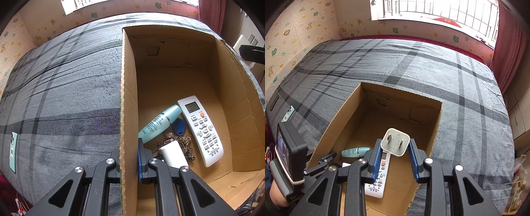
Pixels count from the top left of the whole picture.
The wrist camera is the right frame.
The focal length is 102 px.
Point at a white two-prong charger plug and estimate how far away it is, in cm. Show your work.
Location: (395, 144)
Edges: (383, 137), (407, 147)
Apparent span = √((407 − 383)² + (147 − 137)²) = 26 px
Physical span ≈ 2.7 cm
Distance = focal length × physical span ÷ apparent span = 102 × 2.7 ÷ 26 = 10.6 cm
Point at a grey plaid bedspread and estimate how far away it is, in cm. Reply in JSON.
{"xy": [430, 70], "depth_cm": 46.7}
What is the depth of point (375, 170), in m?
0.07
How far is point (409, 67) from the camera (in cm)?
47.5
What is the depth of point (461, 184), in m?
0.04
